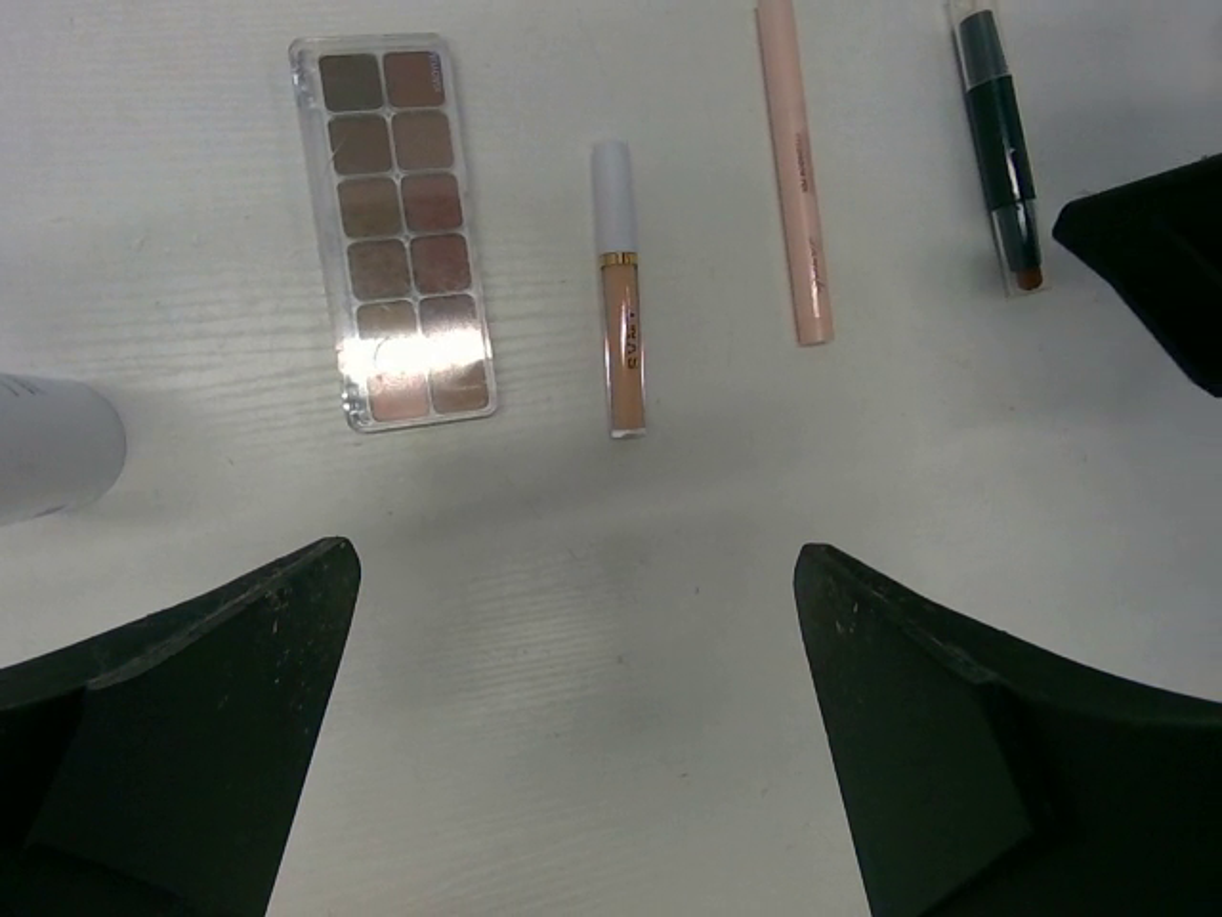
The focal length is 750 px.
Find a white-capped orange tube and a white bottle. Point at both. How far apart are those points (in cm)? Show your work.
White-capped orange tube: pixel (621, 287), depth ≈ 26.8 cm
White bottle: pixel (46, 446), depth ≈ 19.9 cm
Gap in the image plane ≈ 16.7 cm
Depth gap = 26.8 - 19.9 = 6.9 cm
Straight-line distance = √(gap in the image plane² + depth gap²) = √(16.7² + 6.9²) = 18.1 cm
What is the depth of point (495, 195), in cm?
26.5
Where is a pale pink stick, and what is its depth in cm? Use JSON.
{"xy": [791, 169], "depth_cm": 28.2}
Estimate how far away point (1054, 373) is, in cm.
31.5
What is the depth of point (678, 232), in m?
0.28
